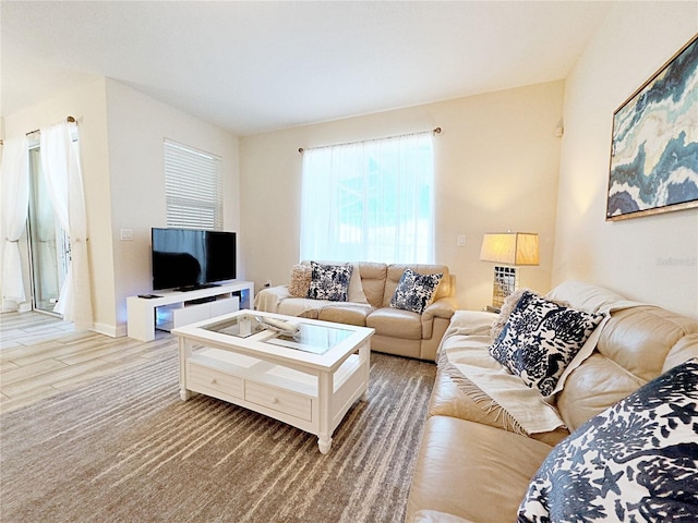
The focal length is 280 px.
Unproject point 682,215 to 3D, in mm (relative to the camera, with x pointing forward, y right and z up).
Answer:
(1161, 1363, 190)

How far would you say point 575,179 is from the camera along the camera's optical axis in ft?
7.80

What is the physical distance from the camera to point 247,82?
111 inches

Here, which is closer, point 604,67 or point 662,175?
point 662,175

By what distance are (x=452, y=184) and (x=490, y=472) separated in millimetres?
2850

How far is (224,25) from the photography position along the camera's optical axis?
2.07 meters

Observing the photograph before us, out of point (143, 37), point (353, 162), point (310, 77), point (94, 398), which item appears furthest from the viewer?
point (353, 162)

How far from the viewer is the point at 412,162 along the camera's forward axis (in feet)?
10.8

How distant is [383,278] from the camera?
3240 mm

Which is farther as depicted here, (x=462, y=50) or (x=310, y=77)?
(x=310, y=77)

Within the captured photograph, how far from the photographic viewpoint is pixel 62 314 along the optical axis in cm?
342

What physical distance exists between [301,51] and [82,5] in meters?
1.48

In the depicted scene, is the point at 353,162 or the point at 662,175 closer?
the point at 662,175

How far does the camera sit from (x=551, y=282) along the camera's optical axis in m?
2.88

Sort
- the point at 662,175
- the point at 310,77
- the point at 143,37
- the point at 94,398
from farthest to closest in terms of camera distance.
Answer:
the point at 310,77 > the point at 143,37 > the point at 94,398 > the point at 662,175

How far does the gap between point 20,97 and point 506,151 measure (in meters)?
5.45

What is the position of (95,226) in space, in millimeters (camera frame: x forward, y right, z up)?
(3025, -2703, 378)

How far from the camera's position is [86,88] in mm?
2947

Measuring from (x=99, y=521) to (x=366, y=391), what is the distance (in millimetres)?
1416

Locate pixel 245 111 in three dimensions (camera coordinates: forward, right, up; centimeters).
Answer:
(350, -127, 185)

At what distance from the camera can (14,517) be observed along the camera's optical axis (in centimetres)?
108

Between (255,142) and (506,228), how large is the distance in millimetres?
3606

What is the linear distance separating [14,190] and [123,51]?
110 inches
